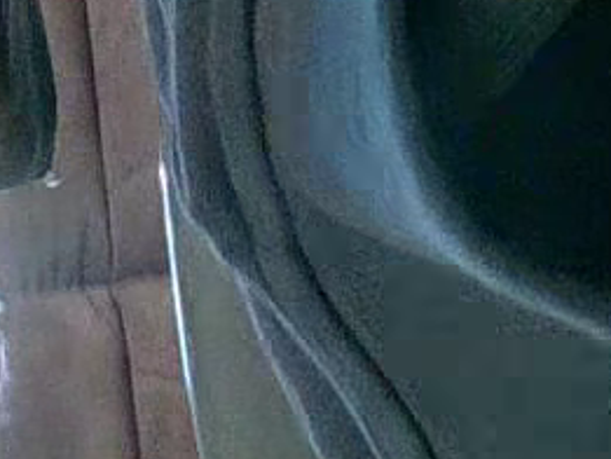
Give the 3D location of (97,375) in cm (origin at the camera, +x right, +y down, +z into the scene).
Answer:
(-20.1, 14.1, 87.1)

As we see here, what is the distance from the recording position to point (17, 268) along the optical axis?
0.91 meters

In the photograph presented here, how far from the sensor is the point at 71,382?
2.865 ft

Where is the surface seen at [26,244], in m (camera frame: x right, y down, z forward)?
(-0.282, 0.015, 0.906)

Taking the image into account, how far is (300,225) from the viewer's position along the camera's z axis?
0.296 feet

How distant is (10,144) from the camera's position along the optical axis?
0.252ft

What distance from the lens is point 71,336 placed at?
2.900 feet

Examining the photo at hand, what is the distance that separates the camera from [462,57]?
2.50 inches

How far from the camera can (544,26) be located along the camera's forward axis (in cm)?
6.4

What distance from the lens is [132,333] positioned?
88.2cm

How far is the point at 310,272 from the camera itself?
91mm
